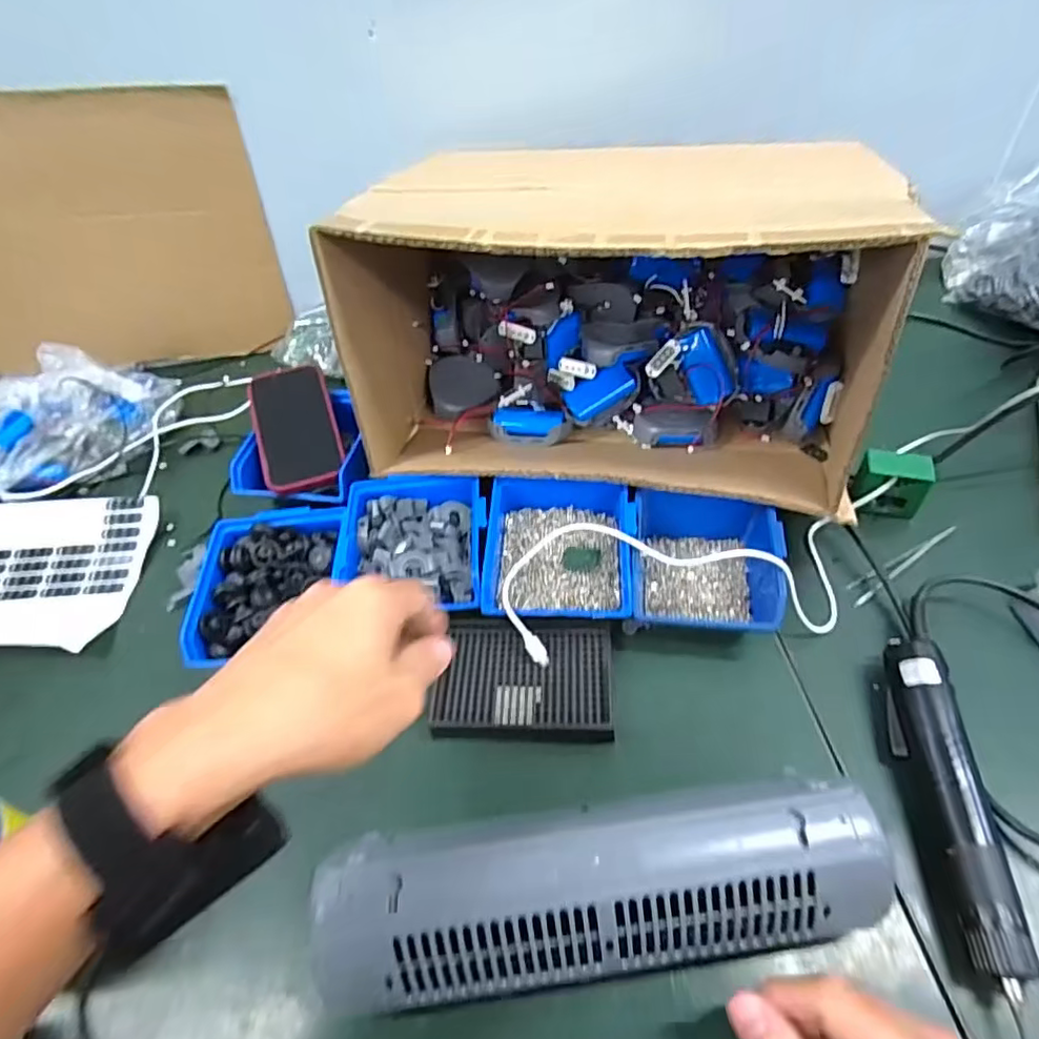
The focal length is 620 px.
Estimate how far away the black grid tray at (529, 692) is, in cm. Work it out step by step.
Endpoints: (431, 692), (611, 698)
Actual size ≈ 13.9 cm
Apparent size = √((611 − 431)² + (698 − 692)²) = 180 px
Distance = focal length × actual size / apparent size = 620 × 13.9 / 180 = 47.9 cm
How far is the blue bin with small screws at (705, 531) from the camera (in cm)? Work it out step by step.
Endpoints: (633, 556), (787, 556)
Actual size ≈ 12.5 cm
Apparent size = 787 − 633 = 154 px
Distance = focal length × actual size / apparent size = 620 × 12.5 / 154 = 50.3 cm
